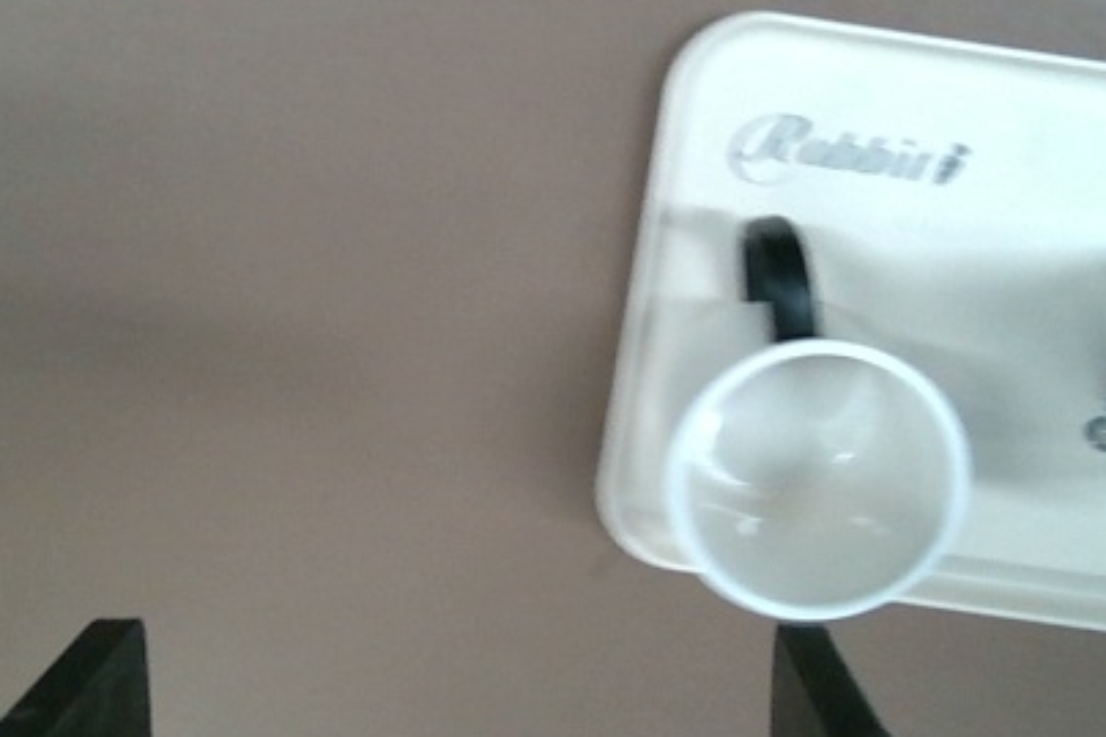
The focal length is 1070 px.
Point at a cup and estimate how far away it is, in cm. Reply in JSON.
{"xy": [819, 467], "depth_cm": 42.7}
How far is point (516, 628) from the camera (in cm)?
45.0
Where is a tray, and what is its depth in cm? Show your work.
Position in the image: (984, 193)
Opposite edges: (967, 609), (1048, 56)
Apparent size = √((1048 − 967)² + (609 − 56)²) = 559 px
Real size ≈ 22.4 cm
Distance from the camera = focal length × real size ÷ apparent size = 1070 × 22.4 ÷ 559 = 42.9 cm
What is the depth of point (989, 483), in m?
0.428
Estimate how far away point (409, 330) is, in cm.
42.4
